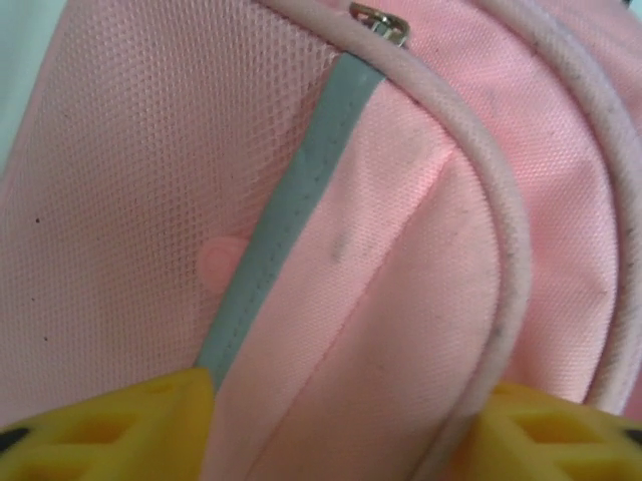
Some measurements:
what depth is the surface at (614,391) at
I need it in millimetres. 84 millimetres
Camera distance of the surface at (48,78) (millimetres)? 104 millimetres
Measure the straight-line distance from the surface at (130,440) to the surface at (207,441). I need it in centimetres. 3.8 centimetres
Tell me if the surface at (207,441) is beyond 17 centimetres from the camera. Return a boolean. false
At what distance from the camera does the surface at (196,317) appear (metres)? 0.102 metres
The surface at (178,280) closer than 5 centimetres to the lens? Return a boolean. false
